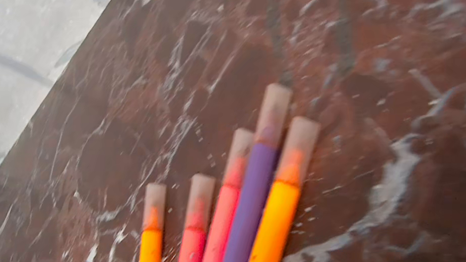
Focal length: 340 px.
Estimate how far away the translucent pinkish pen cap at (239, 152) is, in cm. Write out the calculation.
True span ~ 3.5 cm
Edge pixels: (231, 185), (245, 128)
Span in pixels = sqrt((245 - 231)**2 + (185 - 128)**2) = 59 px
Distance from the camera = focal length * true span / span in pixels = 340 * 3.5 / 59 = 20.2 cm
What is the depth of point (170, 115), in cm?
30.9
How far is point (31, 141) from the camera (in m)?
0.626
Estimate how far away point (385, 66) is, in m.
0.175
